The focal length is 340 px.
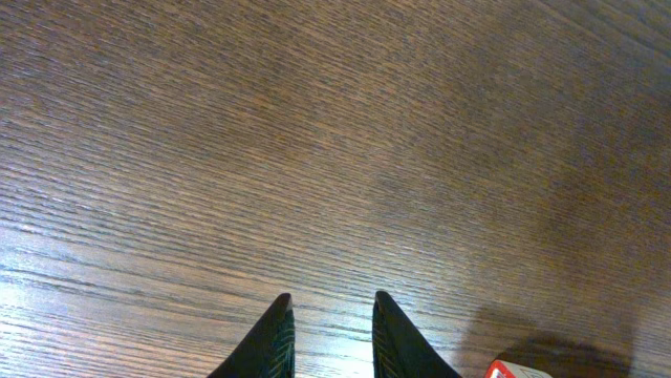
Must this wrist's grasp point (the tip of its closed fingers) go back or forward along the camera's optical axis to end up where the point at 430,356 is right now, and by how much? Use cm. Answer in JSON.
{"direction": "back", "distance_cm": 3.4}

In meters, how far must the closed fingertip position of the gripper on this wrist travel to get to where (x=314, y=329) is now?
0.056

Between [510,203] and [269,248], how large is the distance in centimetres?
10.5

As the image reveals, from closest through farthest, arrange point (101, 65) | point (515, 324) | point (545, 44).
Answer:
1. point (101, 65)
2. point (545, 44)
3. point (515, 324)

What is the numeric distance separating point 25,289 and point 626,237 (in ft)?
0.846

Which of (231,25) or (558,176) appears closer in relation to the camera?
(231,25)

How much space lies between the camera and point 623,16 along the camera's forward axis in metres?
0.143

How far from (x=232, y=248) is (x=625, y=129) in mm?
181

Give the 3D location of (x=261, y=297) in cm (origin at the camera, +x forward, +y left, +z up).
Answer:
(13.7, 3.0, -4.3)

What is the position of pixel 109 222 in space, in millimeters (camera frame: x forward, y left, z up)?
(122, 82, -12)

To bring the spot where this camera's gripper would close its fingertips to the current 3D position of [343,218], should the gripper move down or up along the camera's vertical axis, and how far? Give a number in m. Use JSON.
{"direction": "up", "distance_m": 0.022}

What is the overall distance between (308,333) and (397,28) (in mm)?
127

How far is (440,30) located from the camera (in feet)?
0.428

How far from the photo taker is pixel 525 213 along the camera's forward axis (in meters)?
0.152

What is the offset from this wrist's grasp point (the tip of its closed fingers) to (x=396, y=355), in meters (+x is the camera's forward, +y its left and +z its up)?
(-0.032, -0.012, 0.003)

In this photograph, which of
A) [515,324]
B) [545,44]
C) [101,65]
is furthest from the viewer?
[515,324]

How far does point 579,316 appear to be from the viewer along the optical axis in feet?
0.555

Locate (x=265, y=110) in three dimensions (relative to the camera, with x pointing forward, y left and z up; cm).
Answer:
(12.4, 2.6, 2.9)

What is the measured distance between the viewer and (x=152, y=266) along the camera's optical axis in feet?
0.418

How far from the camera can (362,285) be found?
0.144 meters

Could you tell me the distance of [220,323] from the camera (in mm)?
136

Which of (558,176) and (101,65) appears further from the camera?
(558,176)

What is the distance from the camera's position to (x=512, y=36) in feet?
0.446

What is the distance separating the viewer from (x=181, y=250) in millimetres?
128

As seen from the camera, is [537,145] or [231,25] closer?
[231,25]

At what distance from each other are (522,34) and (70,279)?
198 millimetres

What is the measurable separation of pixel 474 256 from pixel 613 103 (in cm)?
9.2
